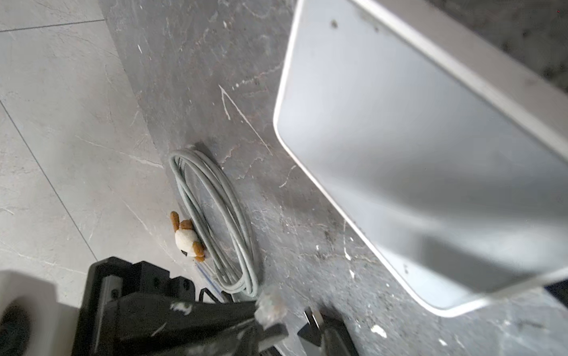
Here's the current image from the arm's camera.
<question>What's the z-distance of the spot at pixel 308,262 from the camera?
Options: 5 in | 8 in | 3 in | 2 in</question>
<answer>8 in</answer>
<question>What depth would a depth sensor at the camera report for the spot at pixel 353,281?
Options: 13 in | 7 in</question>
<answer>7 in</answer>
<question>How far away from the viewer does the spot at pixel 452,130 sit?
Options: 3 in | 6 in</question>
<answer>3 in</answer>
